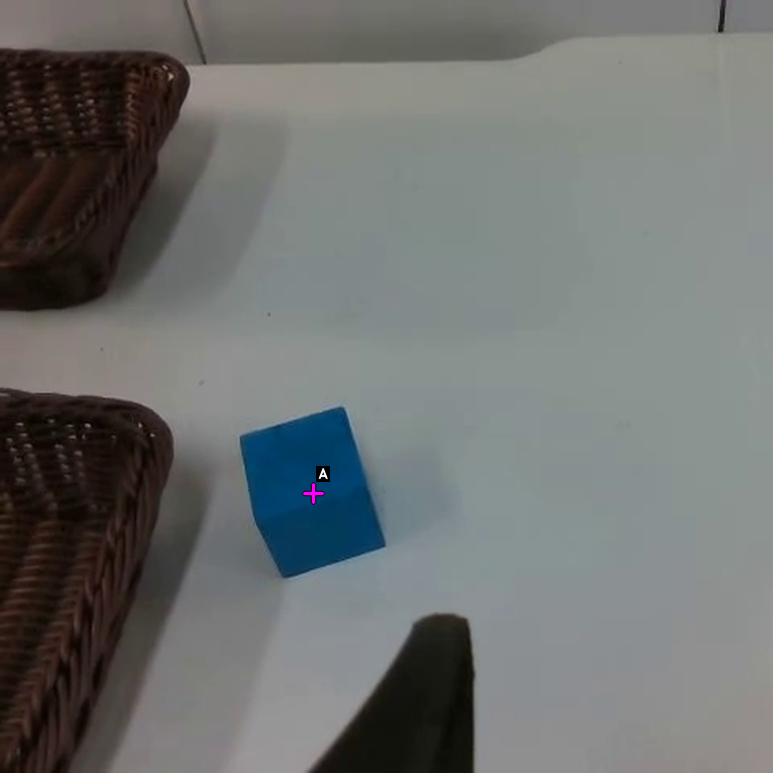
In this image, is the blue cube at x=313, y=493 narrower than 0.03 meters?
No.
